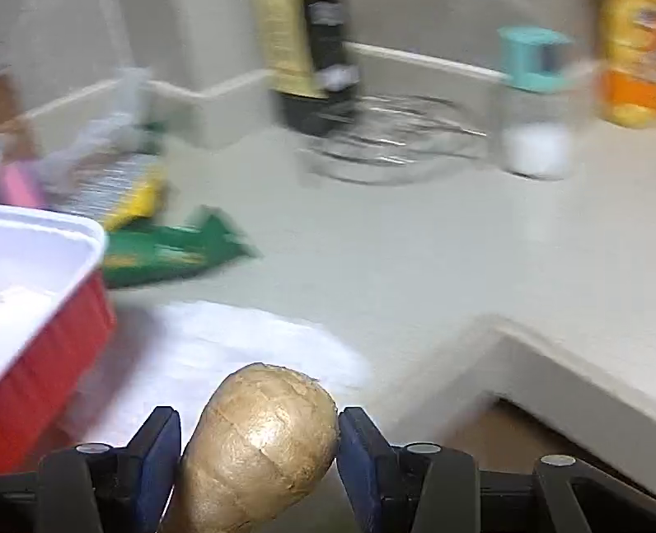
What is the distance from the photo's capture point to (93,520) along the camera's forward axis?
69mm

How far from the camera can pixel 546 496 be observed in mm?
78

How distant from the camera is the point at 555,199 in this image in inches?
18.23

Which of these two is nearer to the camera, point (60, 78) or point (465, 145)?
point (465, 145)

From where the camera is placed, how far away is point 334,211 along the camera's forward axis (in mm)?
489

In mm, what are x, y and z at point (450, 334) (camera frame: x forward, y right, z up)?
(354, 72, -39)

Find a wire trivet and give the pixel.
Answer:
[390, 137]

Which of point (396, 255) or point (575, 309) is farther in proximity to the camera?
point (396, 255)

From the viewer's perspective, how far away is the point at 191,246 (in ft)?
1.37

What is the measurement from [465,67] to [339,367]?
0.37 m

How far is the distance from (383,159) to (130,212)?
23.1 centimetres

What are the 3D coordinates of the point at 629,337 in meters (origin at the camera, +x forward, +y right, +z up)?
(0.330, 0.179, -0.041)

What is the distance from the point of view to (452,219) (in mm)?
459

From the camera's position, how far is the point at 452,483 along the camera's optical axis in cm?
8.4

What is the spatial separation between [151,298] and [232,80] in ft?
0.99

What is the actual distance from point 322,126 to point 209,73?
0.13m

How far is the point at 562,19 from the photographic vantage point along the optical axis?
49.4 cm

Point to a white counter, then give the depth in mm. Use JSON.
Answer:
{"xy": [538, 245], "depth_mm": 416}

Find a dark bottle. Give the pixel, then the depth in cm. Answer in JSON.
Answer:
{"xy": [307, 22], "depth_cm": 55.0}

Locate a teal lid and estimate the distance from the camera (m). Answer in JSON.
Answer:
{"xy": [533, 58], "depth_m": 0.439}

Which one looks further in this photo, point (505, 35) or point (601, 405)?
point (505, 35)
